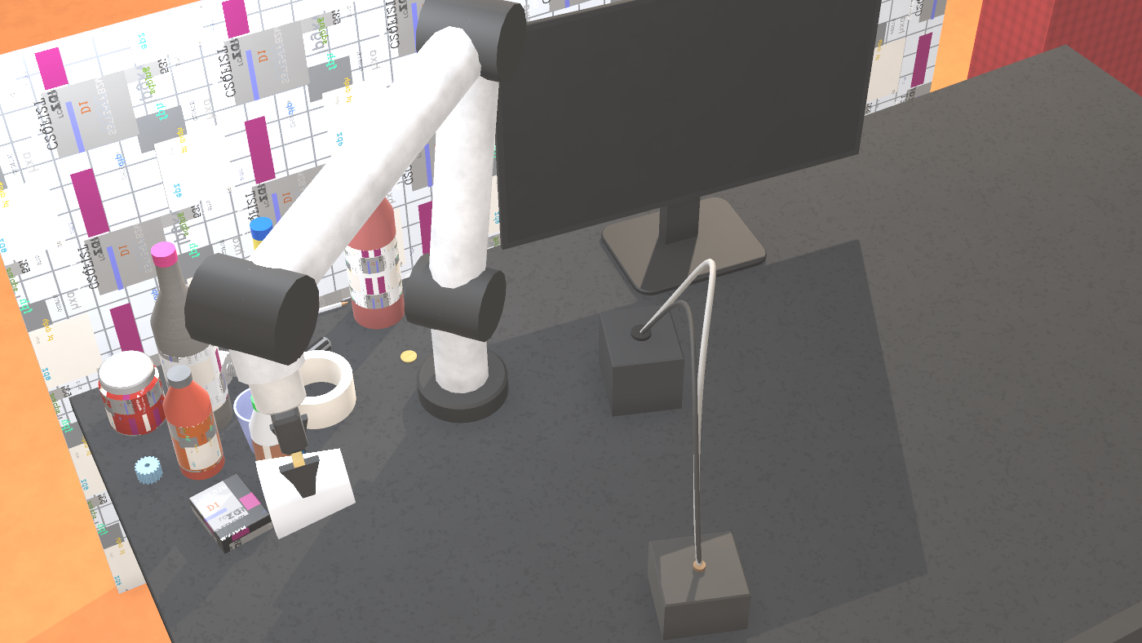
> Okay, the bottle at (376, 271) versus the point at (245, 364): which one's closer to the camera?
The point at (245, 364)
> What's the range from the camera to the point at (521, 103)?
2.04 meters
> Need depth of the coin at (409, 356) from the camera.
2.17 meters
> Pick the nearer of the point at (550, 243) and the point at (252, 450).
The point at (252, 450)
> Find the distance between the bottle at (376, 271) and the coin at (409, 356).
0.13 meters
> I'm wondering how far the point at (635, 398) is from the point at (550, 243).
0.39 meters
